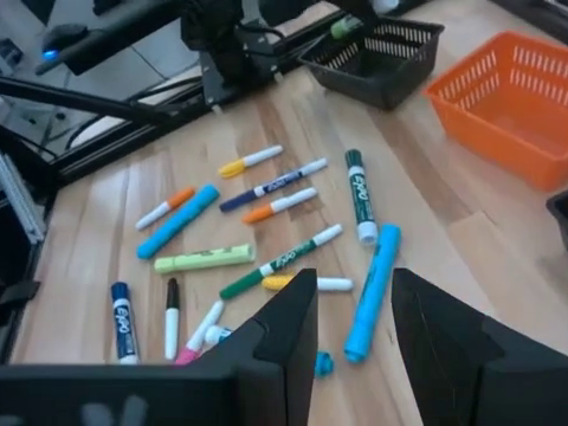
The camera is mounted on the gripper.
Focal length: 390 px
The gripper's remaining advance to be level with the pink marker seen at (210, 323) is 20.7 centimeters.
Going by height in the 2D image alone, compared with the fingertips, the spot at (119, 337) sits lower.
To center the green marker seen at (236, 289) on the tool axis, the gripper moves 9.0 centimeters to the left and 14.4 centimeters down.
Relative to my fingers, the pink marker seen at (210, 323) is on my left.
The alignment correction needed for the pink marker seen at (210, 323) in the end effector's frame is 11.3 centimeters to the left and 16.8 centimeters down.
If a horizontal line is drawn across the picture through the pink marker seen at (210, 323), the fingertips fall above it.
